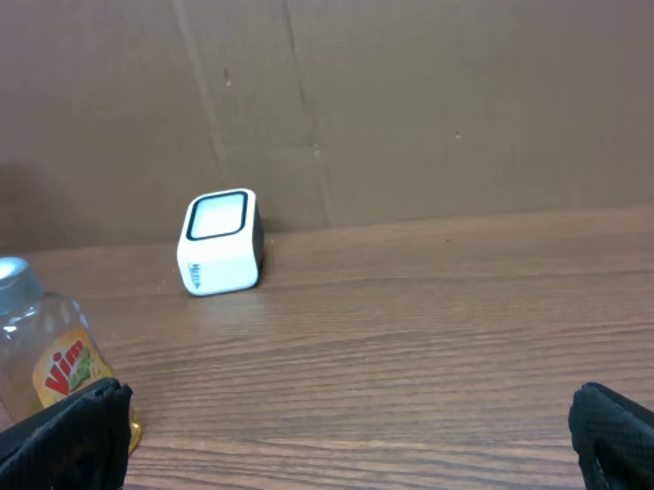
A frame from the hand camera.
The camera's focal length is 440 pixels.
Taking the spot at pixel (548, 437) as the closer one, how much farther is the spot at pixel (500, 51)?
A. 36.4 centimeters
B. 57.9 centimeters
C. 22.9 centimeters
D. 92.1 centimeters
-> C
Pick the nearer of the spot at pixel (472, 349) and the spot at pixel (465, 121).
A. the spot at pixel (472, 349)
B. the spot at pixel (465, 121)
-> A
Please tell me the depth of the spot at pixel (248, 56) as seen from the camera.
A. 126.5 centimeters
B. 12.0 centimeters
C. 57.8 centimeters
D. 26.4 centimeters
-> C
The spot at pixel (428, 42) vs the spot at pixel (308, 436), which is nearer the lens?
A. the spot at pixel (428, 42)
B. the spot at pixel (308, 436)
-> B
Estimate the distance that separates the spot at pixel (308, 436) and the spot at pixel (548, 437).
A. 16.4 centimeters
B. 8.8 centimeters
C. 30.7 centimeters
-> A
